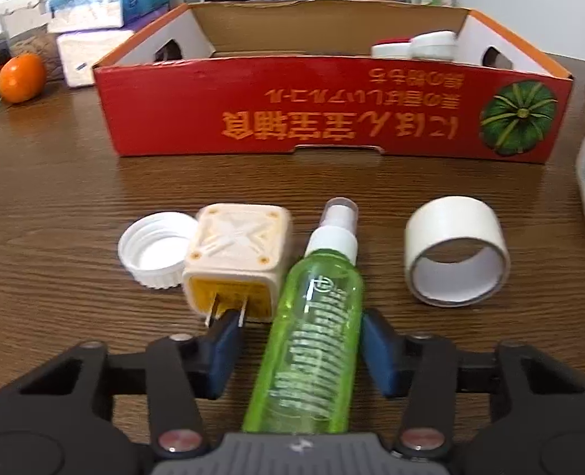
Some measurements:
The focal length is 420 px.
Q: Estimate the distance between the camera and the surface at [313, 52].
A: 43 cm
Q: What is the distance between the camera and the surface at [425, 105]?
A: 24 cm
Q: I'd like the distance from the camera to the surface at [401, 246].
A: 21 cm
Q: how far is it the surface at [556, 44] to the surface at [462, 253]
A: 115 cm
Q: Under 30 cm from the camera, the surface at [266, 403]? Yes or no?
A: Yes
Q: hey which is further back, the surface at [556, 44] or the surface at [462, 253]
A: The surface at [556, 44]
